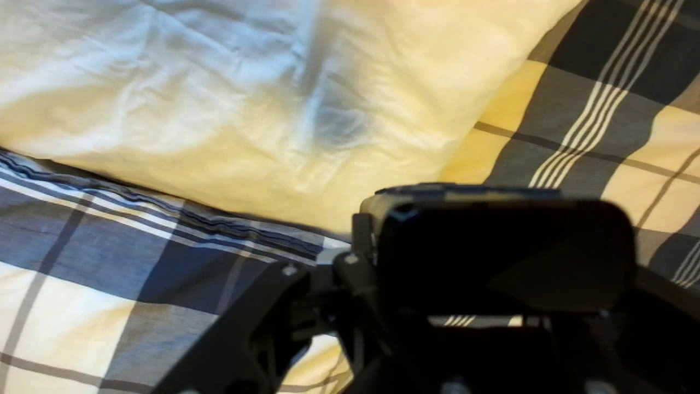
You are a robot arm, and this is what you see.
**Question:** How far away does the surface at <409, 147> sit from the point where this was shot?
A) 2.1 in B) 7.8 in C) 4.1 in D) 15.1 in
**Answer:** D

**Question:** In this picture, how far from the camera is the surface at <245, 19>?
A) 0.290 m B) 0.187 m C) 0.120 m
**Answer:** A

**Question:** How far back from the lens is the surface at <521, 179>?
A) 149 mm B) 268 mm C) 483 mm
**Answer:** C

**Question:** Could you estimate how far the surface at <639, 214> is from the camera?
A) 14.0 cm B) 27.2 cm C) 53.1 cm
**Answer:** C

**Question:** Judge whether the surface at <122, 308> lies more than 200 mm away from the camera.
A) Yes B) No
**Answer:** A

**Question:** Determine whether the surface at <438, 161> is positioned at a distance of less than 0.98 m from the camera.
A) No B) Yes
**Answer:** B

